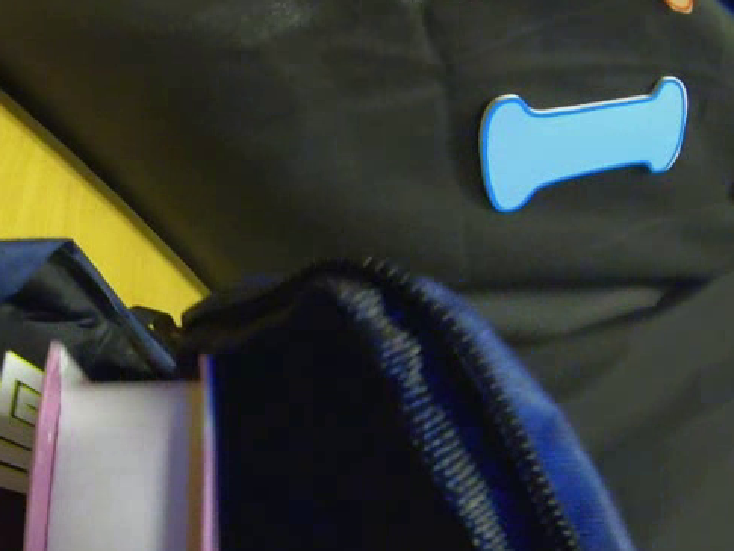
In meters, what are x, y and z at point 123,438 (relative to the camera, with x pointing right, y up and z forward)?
(-0.040, -0.031, 0.069)

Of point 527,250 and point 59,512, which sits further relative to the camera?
point 527,250

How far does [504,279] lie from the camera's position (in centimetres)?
60.4

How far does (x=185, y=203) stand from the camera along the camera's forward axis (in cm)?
41.6

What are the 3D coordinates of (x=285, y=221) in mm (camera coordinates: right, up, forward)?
(-75, 58, 461)

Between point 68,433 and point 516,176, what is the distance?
0.459m

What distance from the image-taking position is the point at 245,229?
0.460 metres

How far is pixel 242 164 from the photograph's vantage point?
391 millimetres

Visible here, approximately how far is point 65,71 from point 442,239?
1.286 ft

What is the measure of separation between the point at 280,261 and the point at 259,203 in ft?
0.319

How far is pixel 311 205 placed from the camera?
44.8 centimetres

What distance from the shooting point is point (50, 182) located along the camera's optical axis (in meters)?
0.300

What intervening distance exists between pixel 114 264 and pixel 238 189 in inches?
5.19

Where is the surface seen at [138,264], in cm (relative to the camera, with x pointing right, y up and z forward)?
(-19.8, 1.6, 39.5)

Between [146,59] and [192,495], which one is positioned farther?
[146,59]

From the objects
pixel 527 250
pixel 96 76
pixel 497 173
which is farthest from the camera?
pixel 527 250

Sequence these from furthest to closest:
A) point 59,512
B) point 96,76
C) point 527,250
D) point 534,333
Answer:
1. point 534,333
2. point 527,250
3. point 96,76
4. point 59,512

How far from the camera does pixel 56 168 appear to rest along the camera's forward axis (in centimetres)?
31.3

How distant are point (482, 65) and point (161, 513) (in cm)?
38.5

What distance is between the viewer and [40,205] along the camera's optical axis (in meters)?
0.277

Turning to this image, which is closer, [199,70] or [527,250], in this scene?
[199,70]

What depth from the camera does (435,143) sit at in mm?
407

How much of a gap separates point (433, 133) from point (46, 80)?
0.302 metres
